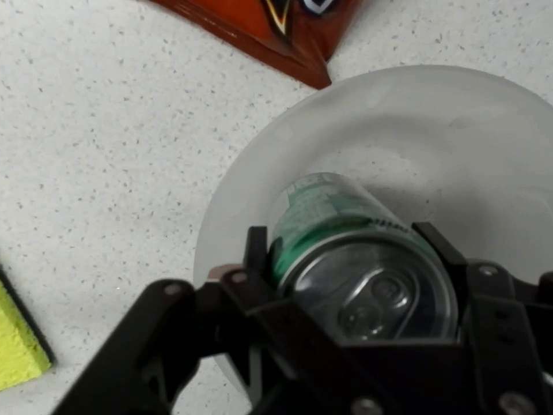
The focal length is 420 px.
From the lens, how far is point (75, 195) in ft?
0.900

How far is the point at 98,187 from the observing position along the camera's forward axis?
0.274 m

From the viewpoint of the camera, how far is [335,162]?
0.275 m

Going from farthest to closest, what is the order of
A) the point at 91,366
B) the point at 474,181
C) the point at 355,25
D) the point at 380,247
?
the point at 474,181 > the point at 355,25 > the point at 380,247 > the point at 91,366

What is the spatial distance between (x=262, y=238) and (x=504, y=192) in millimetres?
200

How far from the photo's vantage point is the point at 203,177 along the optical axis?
0.276 m

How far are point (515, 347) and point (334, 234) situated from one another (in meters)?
0.057

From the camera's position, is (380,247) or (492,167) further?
(492,167)

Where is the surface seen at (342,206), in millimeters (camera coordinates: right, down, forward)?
(23, 0, 151)

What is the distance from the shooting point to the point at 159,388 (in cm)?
9.8

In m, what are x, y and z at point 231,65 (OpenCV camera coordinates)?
(-0.028, -0.087, 0.257)

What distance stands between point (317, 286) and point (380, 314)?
2.2cm

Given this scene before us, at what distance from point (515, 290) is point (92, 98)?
24.4 cm

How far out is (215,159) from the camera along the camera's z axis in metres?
0.273

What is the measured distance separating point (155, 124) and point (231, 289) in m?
0.176

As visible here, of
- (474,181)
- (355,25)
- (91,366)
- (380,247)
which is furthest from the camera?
(474,181)

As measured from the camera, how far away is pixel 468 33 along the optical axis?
0.257 meters

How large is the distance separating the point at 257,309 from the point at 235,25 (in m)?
0.191

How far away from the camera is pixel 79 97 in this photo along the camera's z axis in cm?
25.7

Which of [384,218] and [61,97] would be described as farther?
[61,97]

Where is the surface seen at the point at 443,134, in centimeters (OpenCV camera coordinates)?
(10.4, -4.5, 26.7)

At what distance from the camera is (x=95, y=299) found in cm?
29.7

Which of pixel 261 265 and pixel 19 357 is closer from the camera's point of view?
pixel 261 265
